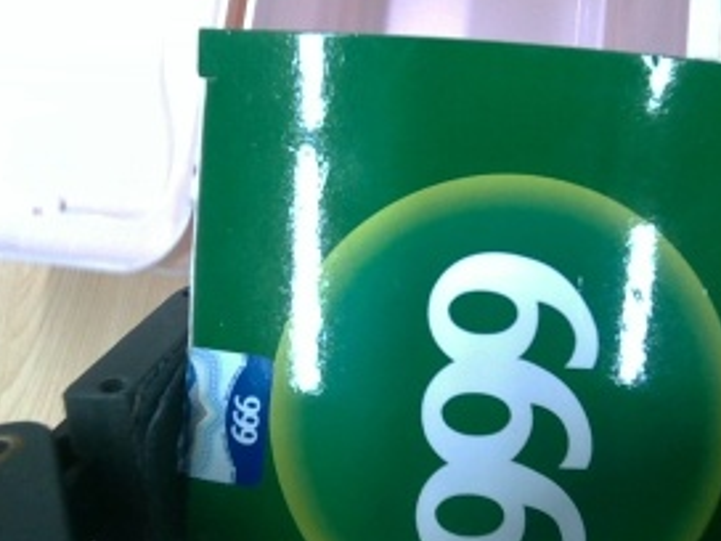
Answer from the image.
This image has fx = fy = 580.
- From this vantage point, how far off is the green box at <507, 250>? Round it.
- 3 inches
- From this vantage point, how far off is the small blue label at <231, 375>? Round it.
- 3 inches
